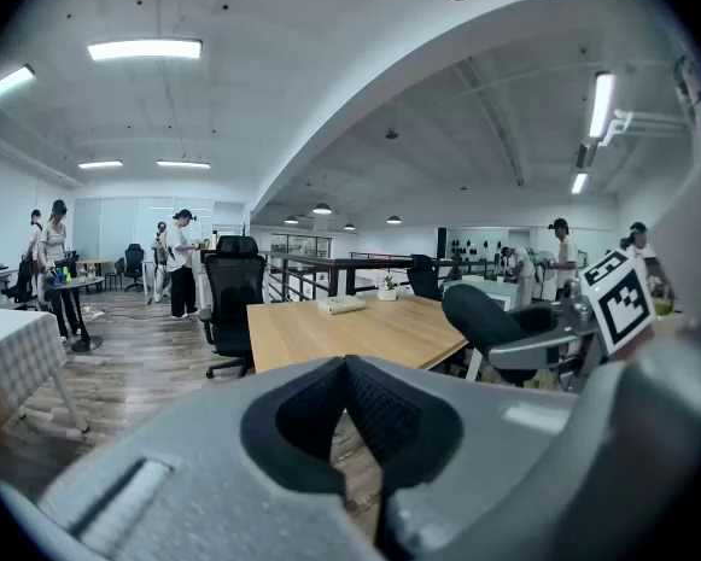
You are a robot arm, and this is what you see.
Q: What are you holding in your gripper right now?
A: Nothing
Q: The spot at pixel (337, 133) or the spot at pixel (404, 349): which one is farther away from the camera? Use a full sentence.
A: In this photo, of the spot at pixel (337, 133) and the spot at pixel (404, 349), the more distant one is the spot at pixel (337, 133).
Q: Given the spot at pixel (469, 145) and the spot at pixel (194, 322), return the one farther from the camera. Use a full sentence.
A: Of the two, the spot at pixel (469, 145) and the spot at pixel (194, 322), the farther is the spot at pixel (469, 145).
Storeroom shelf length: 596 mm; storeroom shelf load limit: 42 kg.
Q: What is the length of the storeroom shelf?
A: The storeroom shelf is 596 mm long.
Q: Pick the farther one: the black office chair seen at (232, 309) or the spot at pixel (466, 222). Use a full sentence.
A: For the black office chair seen at (232, 309) versus the spot at pixel (466, 222), the deeper object is the spot at pixel (466, 222).
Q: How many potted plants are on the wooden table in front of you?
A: One
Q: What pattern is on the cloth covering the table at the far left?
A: Checked
